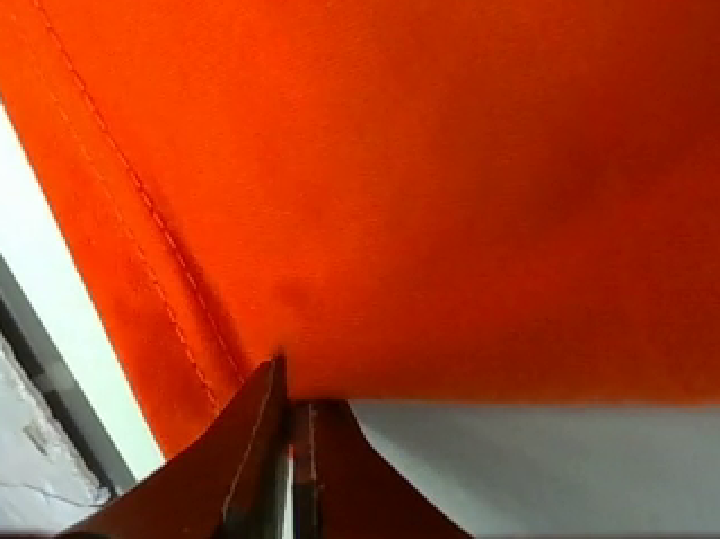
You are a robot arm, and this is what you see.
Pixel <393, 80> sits 4.3 in from the camera.
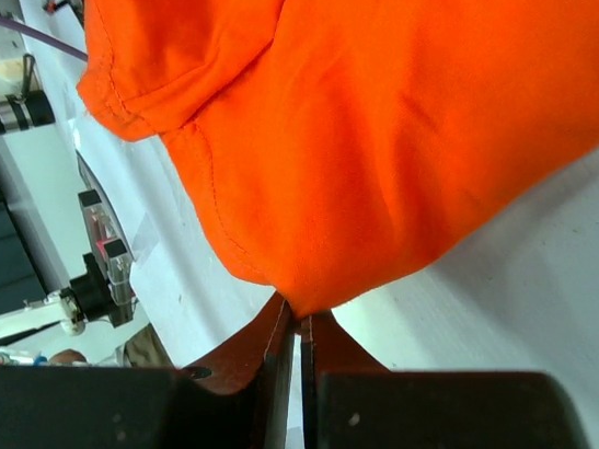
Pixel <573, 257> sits 4.3 in from the camera.
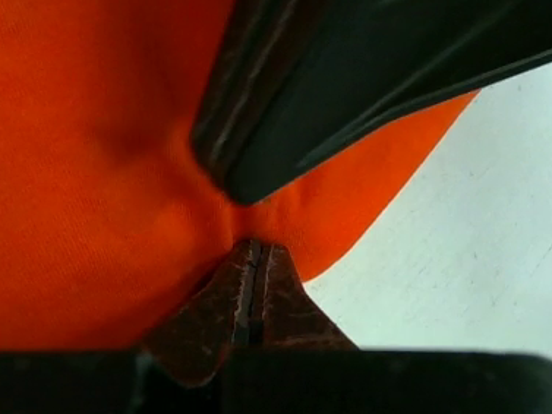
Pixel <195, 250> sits 5.3 in from the camera.
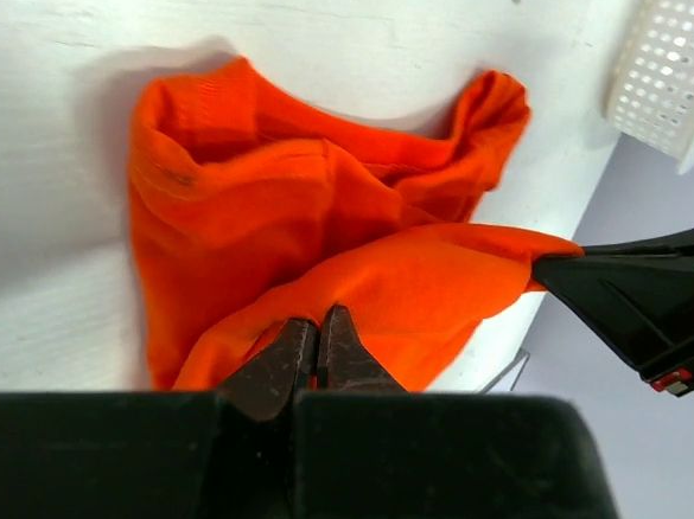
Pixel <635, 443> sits 28.7 in from the camera.
